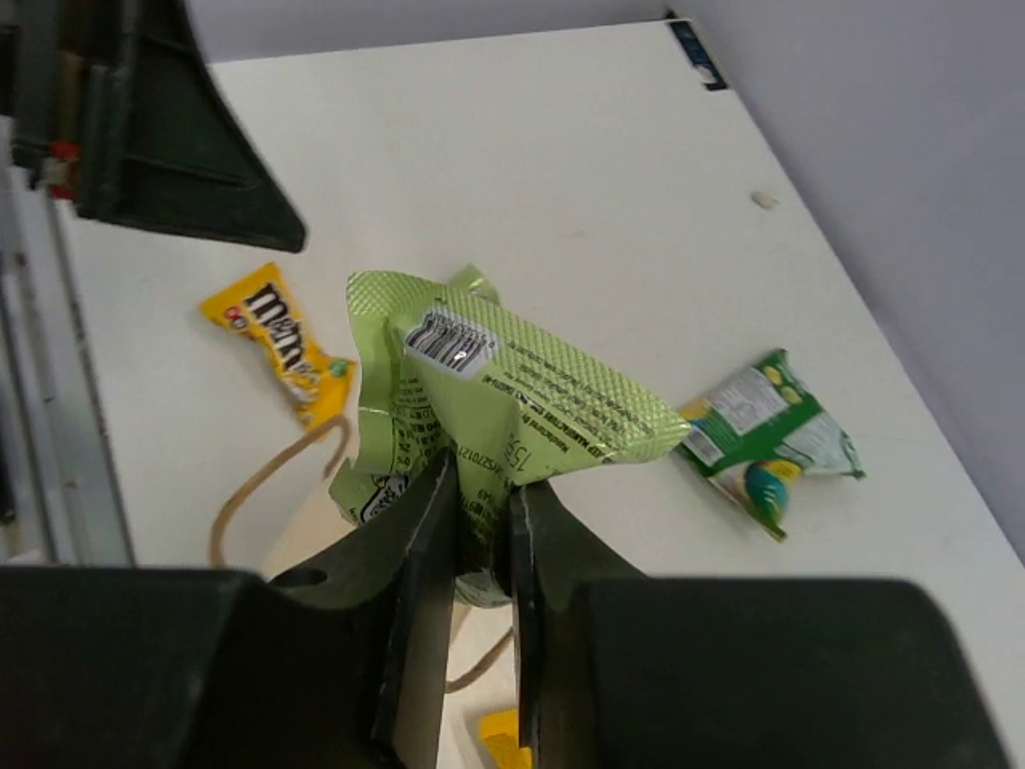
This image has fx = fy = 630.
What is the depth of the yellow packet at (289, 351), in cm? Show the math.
Physical size ~ 12.5 cm
Endpoints: (235, 284), (339, 413)
Apparent size = sqrt((339 - 235)**2 + (413 - 284)**2) = 166 px
Depth = focal length * physical size / apparent size = 630 * 12.5 / 166 = 47.4 cm
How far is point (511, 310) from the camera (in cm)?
55.3
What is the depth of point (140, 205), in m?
0.223
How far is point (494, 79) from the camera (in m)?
0.650
